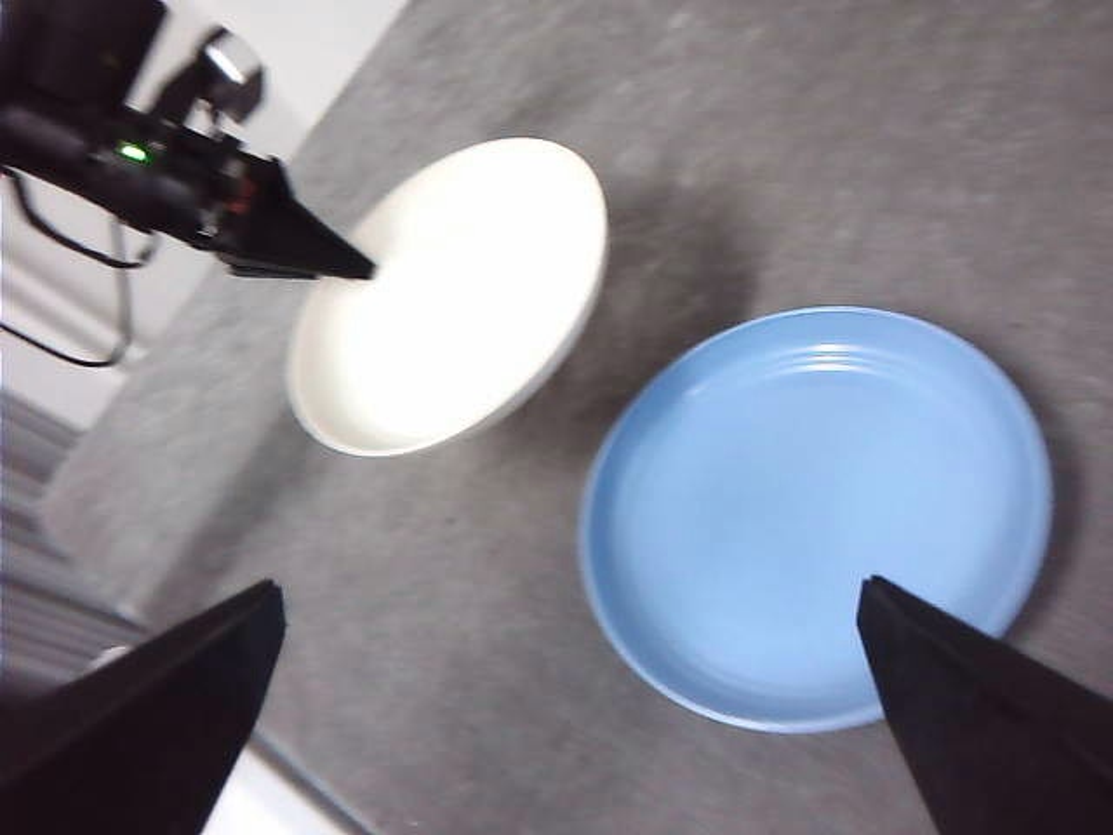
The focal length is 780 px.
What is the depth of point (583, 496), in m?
0.43
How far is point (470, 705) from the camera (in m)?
0.40
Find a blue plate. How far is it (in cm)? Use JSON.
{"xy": [825, 447], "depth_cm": 36.7}
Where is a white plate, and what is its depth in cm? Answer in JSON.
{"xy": [411, 357], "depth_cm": 42.0}
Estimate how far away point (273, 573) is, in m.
0.52
